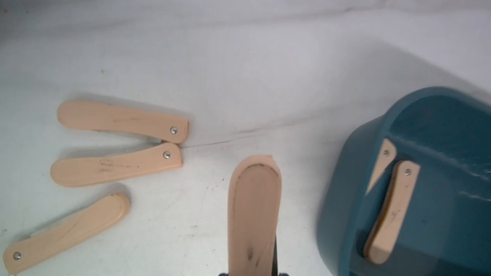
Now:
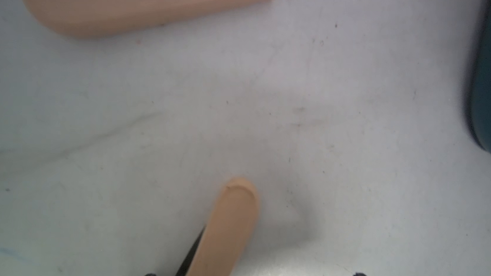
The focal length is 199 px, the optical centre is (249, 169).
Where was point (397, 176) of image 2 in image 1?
hidden
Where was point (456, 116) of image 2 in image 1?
[311, 239]
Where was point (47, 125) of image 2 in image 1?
[52, 225]
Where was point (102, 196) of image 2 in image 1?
[72, 264]
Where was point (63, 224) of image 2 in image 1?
out of view
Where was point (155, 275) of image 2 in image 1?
on the gripper
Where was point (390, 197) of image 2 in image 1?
out of view
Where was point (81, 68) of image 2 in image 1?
[73, 198]
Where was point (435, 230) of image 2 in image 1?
out of view
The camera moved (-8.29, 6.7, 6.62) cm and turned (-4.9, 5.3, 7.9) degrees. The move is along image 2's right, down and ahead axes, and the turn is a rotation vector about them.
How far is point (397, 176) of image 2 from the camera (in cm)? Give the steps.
Match in image 1: hidden, so can't triangulate
Depth ≈ 12.0 cm
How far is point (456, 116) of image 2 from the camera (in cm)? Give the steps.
Match in image 1: (311, 239)
Lens distortion: small, but non-square pixels can throw off triangulation
Depth ≈ 12.4 cm
